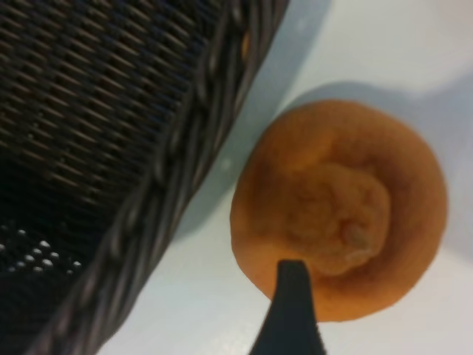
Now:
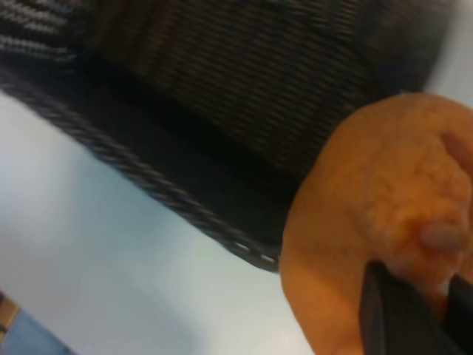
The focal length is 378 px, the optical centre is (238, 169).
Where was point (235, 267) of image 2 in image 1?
out of view
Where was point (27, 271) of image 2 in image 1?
out of view
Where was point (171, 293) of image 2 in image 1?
out of view
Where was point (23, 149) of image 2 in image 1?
out of view
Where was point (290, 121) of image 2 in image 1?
[115, 126]
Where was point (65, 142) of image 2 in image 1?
out of view
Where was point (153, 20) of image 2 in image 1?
out of view
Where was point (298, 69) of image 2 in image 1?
[121, 39]
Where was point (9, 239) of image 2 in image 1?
out of view
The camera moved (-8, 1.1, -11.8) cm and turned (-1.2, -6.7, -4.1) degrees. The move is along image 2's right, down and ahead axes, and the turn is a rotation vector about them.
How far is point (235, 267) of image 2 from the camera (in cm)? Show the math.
In image 1: out of view, so can't triangulate
Estimated depth ≈ 32.6 cm
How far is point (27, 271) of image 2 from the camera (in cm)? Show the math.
In image 1: out of view, so can't triangulate
Estimated depth ≈ 38.2 cm
